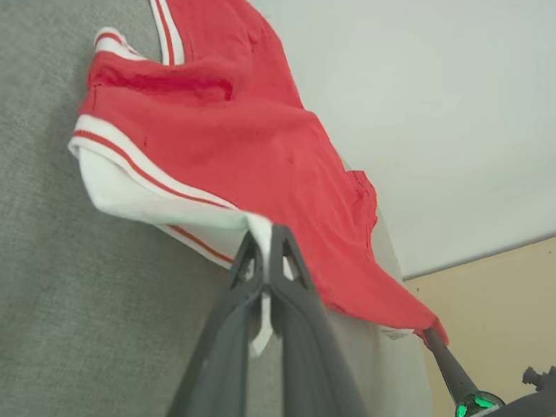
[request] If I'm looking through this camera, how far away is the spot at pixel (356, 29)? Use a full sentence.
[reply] From the lens, the spot at pixel (356, 29) is about 0.642 meters away.
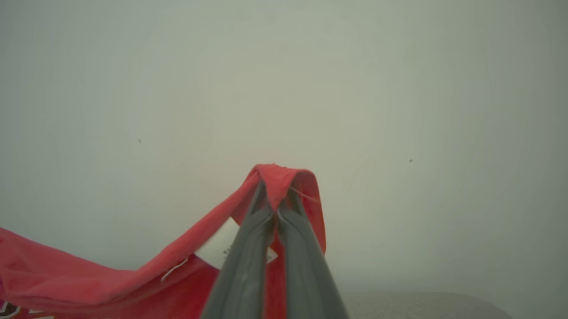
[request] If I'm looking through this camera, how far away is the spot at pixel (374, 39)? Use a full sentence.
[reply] From the lens, the spot at pixel (374, 39) is about 0.377 meters away.
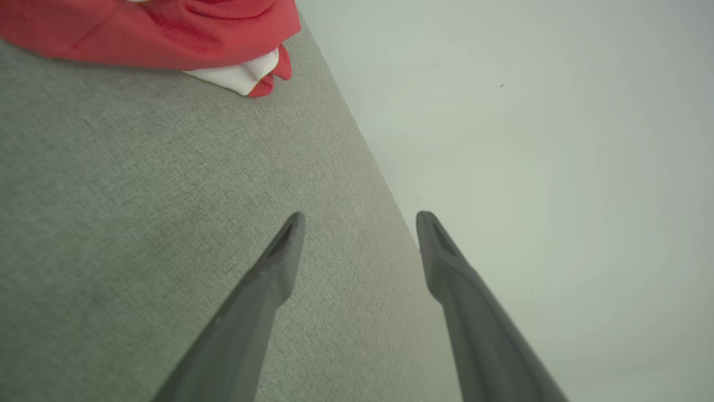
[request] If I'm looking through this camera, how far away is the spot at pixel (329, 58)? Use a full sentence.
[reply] From the lens, the spot at pixel (329, 58) is about 0.550 meters away.
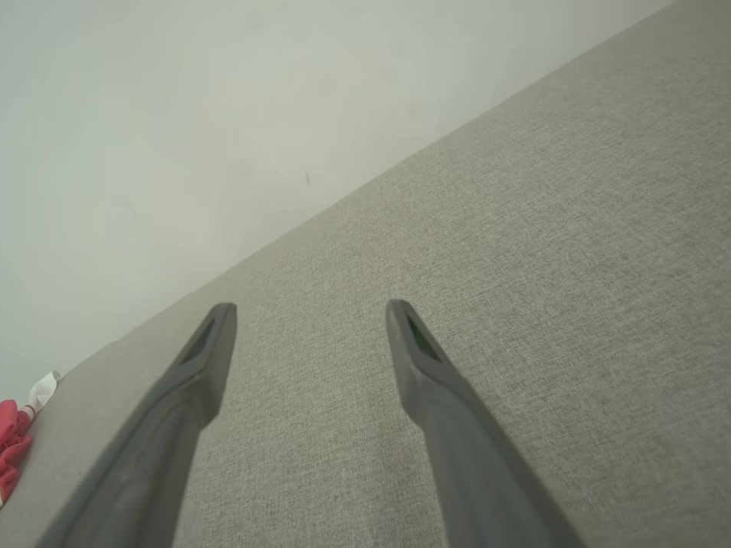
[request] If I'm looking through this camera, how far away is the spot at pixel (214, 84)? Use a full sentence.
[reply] From the lens, the spot at pixel (214, 84) is about 0.514 meters away.
